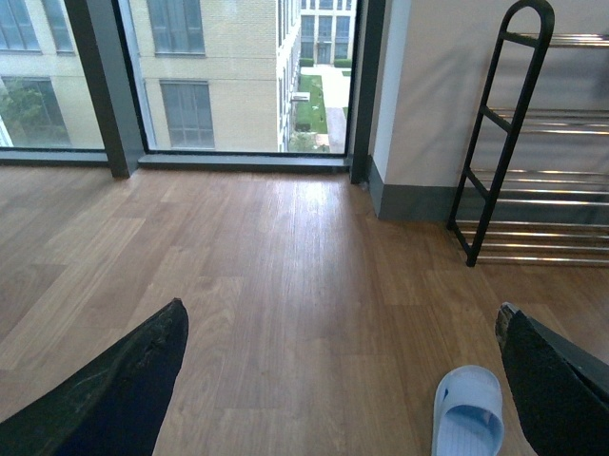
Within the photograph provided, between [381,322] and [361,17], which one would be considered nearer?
[381,322]

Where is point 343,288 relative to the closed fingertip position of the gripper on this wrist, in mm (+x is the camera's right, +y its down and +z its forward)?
(81, 104, 753)

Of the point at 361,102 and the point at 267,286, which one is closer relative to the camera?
the point at 267,286

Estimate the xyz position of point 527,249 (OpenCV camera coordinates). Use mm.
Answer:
(583, 43, 982)

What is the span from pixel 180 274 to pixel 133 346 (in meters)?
0.860

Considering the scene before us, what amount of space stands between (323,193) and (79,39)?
3.027 ft

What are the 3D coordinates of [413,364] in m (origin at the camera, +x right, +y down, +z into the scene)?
(0.198, 0.239, 0.684)

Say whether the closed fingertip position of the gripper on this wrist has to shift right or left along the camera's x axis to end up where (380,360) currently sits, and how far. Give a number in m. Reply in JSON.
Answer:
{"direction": "right", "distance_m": 0.130}

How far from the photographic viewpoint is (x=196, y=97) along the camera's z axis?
141.6 centimetres

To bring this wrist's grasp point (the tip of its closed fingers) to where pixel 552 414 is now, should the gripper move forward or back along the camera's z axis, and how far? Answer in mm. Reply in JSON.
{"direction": "back", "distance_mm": 23}

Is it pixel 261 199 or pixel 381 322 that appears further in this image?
pixel 261 199

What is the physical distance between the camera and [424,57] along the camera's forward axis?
86.8 cm

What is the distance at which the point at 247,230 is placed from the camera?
1.074m

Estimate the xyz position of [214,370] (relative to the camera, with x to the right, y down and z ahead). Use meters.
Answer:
(-0.158, 0.243, 0.667)

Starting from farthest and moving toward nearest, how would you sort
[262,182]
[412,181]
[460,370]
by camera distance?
1. [262,182]
2. [412,181]
3. [460,370]

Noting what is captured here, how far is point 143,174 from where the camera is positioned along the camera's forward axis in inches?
55.22

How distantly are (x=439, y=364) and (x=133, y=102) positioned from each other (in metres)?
1.353

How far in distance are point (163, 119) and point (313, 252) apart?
0.903 metres

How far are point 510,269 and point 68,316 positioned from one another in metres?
1.006

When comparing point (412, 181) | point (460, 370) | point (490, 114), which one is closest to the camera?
point (460, 370)

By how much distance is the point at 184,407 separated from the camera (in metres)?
0.605

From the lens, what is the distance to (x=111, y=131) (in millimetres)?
1353

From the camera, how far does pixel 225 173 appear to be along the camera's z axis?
141.3 centimetres

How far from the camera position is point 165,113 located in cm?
145.9

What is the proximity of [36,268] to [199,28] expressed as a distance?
36.32 inches

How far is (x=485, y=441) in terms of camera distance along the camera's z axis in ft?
1.762

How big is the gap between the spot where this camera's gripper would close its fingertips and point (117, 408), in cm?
5.5
